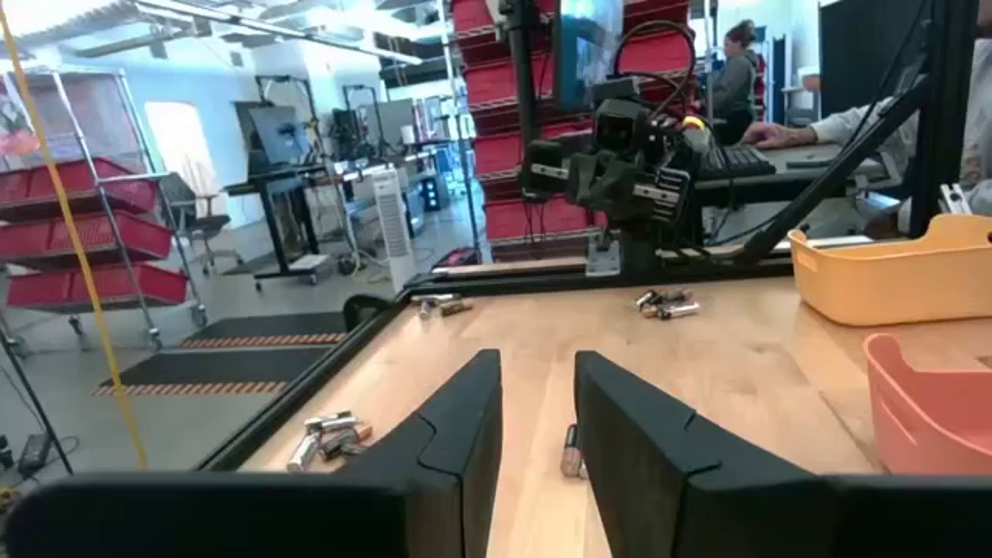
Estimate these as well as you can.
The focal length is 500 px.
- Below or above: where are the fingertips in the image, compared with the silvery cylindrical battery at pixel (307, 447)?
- above
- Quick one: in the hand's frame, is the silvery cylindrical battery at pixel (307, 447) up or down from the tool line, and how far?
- 225 millimetres down
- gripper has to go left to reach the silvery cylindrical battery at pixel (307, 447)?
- yes
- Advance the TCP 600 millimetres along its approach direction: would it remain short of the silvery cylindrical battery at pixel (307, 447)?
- no
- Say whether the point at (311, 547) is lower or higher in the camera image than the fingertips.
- lower
